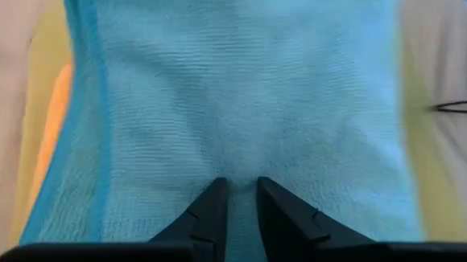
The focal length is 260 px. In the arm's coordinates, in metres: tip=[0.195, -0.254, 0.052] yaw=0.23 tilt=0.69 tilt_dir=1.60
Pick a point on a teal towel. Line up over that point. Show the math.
Teal towel: at (236, 164)
Spot straight below the gripper: (238, 193)
Offset right in the image ≈ 0.000 m
Offset up in the image ≈ 0.012 m
Image right, in the arm's axes = (cos(yaw), sin(yaw)) = (cos(0.23), sin(0.23)) = (0.974, 0.228)
Image up, in the arm's axes = (-sin(yaw), cos(yaw)) = (-0.228, 0.974)
Move = offset right * image right + offset up * image up = 0.000 * (0.974, 0.228) + 0.012 * (-0.228, 0.974) = (-0.003, 0.012) m
New position = tip + move = (0.195, -0.254) + (-0.003, 0.012) = (0.192, -0.242) m
Length of the move = sqrt((-0.003)^2 + 0.012^2) = 0.012 m
Already lined up (within 0.02 m)? 0.012 < 0.02, so yes
